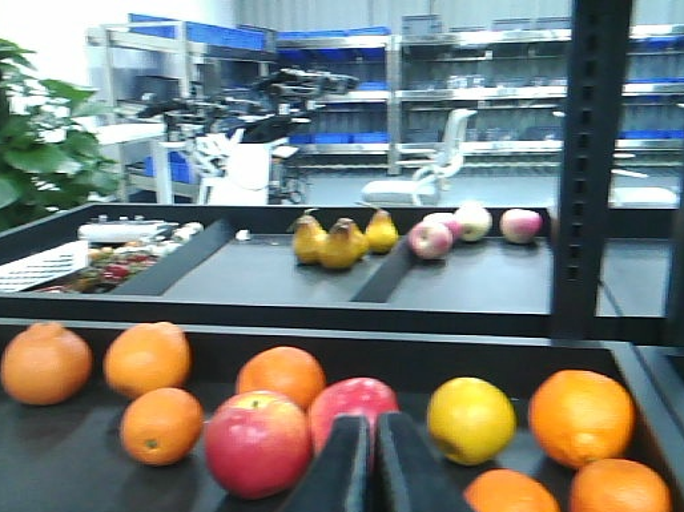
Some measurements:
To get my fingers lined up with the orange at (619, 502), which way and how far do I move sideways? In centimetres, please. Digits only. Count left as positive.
-18.3

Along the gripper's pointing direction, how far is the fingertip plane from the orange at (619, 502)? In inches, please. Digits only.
11.8

